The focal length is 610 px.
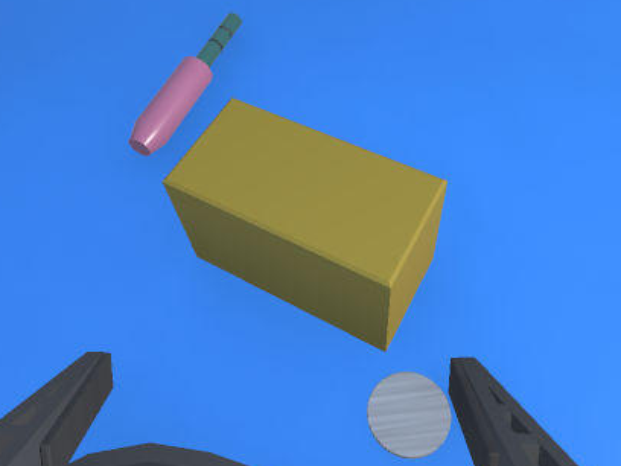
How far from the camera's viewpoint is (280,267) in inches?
6.18

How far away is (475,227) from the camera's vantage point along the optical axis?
18.5 centimetres

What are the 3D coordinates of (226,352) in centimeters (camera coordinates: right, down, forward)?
(-2.3, 3.3, 17.1)

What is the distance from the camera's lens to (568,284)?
174 mm

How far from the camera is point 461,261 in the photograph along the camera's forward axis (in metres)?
0.180

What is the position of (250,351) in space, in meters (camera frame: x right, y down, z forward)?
(-0.016, 0.032, 0.171)

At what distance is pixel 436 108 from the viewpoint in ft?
0.690

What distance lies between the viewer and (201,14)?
0.804 ft

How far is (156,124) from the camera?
20.1cm

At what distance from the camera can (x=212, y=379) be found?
0.550 feet

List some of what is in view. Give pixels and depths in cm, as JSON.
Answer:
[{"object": "plug", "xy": [180, 92], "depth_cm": 20.8}, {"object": "block", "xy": [309, 218], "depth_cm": 14.3}, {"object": "coin", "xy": [408, 414], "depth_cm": 15.7}]
